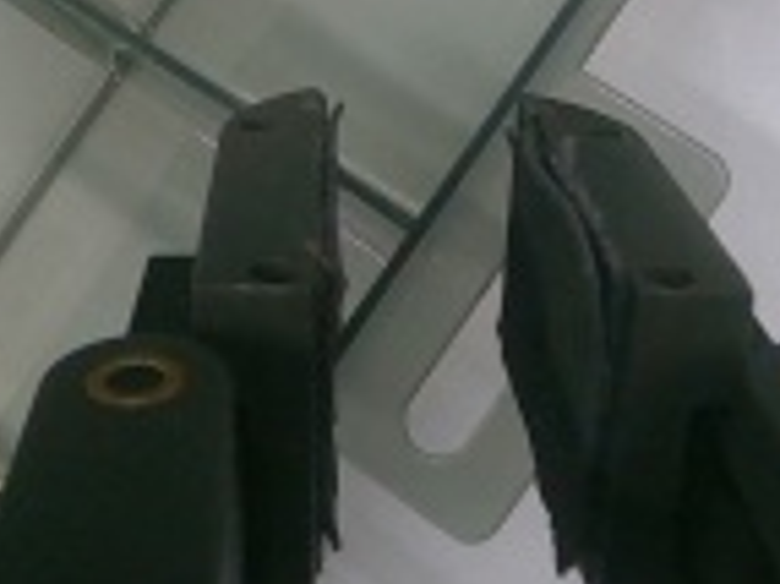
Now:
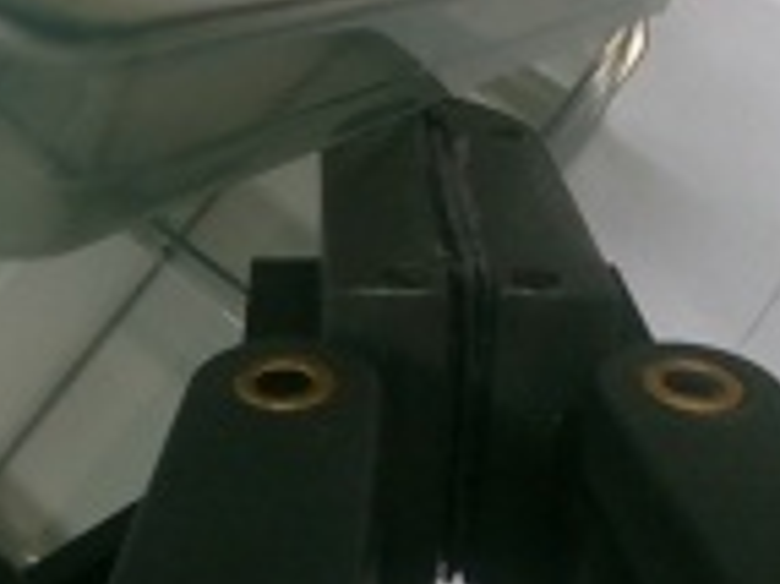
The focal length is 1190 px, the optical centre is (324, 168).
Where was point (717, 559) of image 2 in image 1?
on the gripper
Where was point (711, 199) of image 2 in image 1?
out of view
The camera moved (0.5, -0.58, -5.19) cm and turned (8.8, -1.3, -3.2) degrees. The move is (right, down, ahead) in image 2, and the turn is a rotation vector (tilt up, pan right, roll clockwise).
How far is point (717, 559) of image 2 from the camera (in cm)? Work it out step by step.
Same point in image 1: it moves with the camera, so can't triangulate
Estimated depth ≈ 5.9 cm
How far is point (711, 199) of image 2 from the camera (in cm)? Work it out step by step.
Same point in image 1: out of view, so can't triangulate
Estimated depth ≈ 19.4 cm
